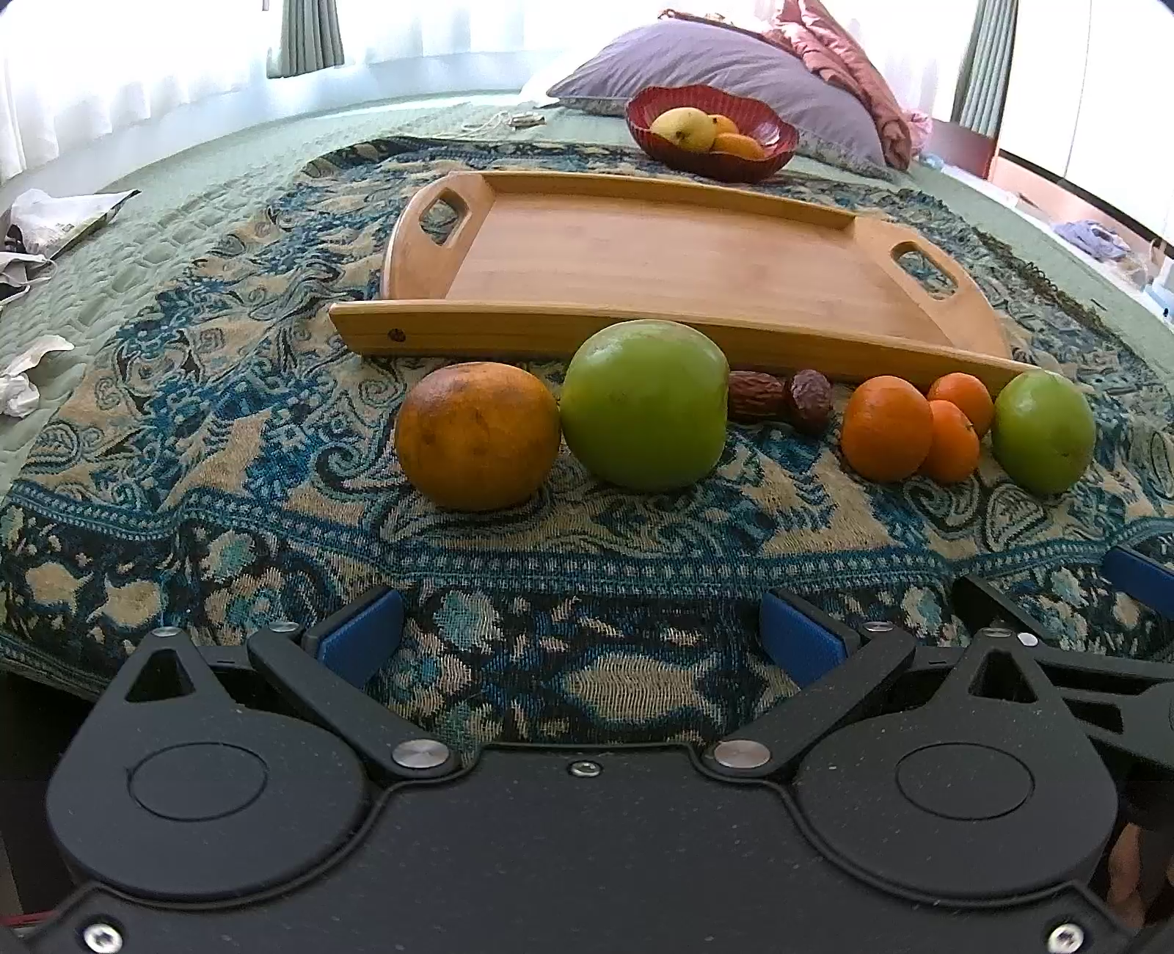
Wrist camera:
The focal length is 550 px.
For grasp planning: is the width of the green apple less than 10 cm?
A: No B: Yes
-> B: Yes
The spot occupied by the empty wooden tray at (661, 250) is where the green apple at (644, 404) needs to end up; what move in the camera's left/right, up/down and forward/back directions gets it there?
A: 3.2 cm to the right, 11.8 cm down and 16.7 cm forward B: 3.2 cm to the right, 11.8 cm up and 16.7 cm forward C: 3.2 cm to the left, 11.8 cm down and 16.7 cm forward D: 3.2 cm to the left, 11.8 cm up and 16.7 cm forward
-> B: 3.2 cm to the right, 11.8 cm up and 16.7 cm forward
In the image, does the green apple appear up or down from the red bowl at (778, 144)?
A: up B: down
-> B: down
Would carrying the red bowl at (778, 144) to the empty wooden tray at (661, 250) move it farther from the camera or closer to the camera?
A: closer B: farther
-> A: closer
